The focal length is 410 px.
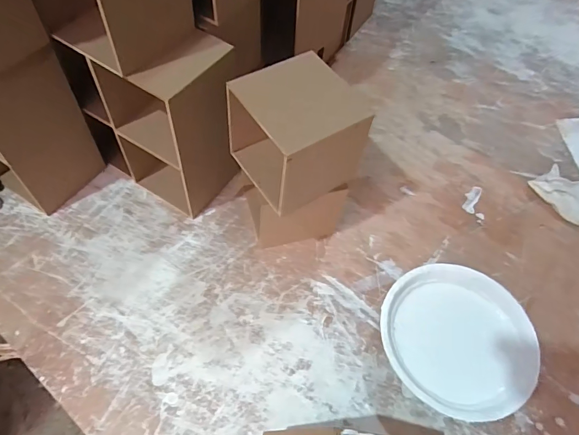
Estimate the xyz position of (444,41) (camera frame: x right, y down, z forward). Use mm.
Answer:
(321, -366, 854)

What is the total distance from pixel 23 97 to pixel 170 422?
39.0 cm

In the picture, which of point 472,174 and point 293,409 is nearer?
point 293,409

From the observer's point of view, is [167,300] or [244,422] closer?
[244,422]

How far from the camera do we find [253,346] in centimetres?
49.7

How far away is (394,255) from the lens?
58.1 cm

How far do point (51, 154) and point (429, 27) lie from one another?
0.771m

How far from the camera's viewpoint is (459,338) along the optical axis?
48.0cm

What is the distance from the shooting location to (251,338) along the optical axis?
50.2cm

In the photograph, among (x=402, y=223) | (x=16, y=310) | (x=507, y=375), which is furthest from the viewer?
(x=402, y=223)

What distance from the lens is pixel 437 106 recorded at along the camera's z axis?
0.746 meters

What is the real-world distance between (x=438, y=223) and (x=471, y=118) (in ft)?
0.781

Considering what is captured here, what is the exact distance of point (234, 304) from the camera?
0.524 m

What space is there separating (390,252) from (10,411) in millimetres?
1073

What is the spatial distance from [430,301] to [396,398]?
119 mm

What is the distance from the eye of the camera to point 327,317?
1.722 feet

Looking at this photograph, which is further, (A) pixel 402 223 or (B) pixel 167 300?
(A) pixel 402 223

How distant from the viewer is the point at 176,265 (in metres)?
0.549

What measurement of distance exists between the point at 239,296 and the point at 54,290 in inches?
9.09

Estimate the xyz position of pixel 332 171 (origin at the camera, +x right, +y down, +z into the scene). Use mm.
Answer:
(48, -51, 456)

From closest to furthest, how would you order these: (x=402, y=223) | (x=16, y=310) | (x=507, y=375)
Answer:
(x=507, y=375) < (x=16, y=310) < (x=402, y=223)

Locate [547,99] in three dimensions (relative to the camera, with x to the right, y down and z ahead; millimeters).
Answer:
(475, -218, 758)

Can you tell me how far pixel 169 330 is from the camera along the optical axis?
19.66 inches
